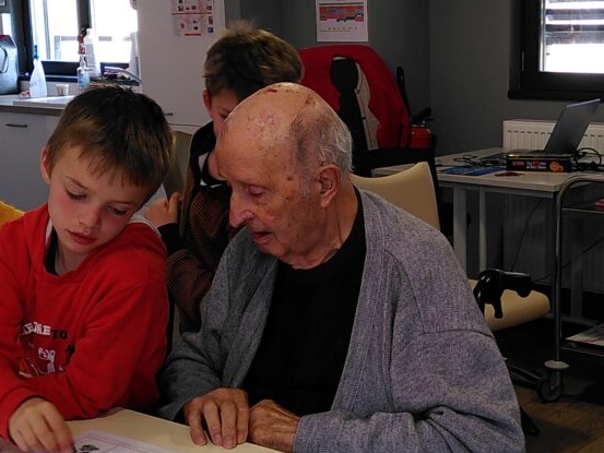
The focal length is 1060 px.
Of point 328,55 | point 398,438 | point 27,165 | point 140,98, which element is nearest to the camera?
point 398,438

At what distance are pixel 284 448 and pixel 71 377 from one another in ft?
1.23

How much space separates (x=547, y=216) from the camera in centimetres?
507

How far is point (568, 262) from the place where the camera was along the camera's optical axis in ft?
16.3

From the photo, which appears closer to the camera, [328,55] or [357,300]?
[357,300]

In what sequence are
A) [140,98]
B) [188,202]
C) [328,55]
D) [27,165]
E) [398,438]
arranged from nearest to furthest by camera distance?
[398,438], [140,98], [188,202], [328,55], [27,165]

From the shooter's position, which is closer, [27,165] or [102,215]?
[102,215]

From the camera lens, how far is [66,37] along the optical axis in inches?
292

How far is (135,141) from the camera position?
180 cm

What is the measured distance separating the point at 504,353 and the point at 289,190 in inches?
121

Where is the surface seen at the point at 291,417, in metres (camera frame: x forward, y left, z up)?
(1.69, 0.02, -0.30)

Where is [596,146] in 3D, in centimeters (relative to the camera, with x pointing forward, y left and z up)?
(471, -133, 36)

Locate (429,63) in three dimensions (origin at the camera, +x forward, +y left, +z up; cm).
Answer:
(536, -65, 83)

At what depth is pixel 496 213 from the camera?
5216 mm

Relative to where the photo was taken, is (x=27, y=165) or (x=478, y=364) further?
(x=27, y=165)

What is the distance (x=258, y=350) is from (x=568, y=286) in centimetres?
349

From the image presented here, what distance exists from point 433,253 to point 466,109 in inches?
144

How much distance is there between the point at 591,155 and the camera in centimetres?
454

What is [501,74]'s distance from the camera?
510cm

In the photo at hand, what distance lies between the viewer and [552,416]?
12.5ft

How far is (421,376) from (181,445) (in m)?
0.39

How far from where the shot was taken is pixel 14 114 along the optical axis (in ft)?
21.6

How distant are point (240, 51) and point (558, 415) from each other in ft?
6.39
